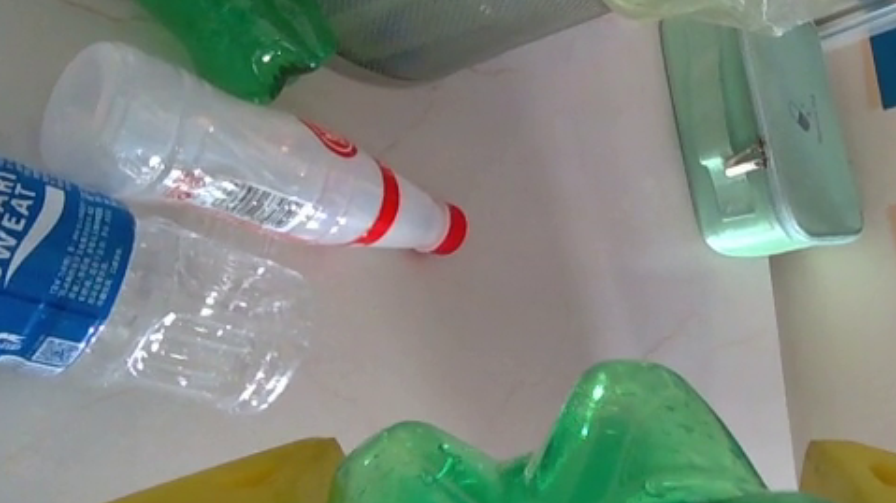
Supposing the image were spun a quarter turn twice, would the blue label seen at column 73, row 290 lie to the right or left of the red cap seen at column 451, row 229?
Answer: Right.
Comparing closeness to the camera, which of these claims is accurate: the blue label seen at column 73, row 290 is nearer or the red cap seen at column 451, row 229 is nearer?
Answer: The blue label is nearer.
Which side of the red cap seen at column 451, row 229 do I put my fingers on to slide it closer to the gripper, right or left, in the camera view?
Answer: Left.
